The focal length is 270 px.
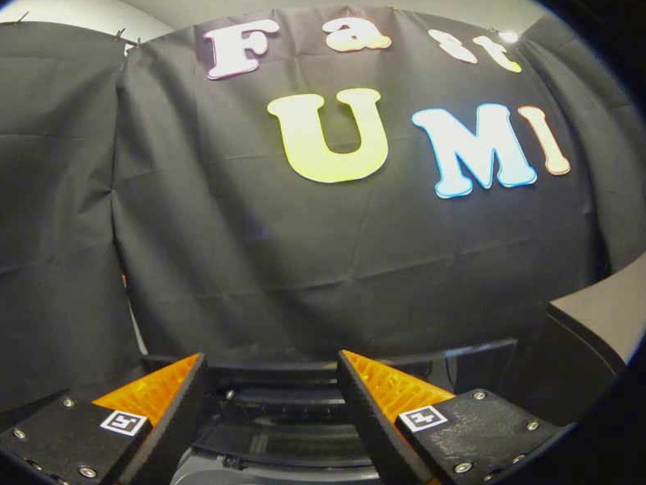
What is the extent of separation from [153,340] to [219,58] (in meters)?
1.04

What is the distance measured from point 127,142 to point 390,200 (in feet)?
2.53

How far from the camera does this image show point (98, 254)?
48.9 cm

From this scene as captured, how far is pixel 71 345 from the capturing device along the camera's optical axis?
358 mm

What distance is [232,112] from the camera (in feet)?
2.14

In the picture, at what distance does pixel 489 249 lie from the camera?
0.67 metres

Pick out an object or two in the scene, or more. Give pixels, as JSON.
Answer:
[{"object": "washing machine", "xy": [269, 440]}]

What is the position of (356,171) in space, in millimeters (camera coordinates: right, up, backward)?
(92, 209, -682)

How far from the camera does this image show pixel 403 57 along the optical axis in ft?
2.21

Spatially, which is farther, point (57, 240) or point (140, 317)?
point (140, 317)

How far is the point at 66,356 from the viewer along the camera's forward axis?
33.4 cm

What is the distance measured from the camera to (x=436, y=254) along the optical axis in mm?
681

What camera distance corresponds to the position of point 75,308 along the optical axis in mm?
399

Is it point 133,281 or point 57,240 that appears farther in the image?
point 133,281

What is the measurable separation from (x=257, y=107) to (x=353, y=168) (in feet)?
1.12

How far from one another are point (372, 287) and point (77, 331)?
0.73 meters

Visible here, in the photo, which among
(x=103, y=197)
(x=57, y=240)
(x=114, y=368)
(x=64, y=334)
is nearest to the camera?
(x=64, y=334)

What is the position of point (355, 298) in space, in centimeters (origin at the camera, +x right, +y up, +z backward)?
(8.6, -16.1, -67.1)
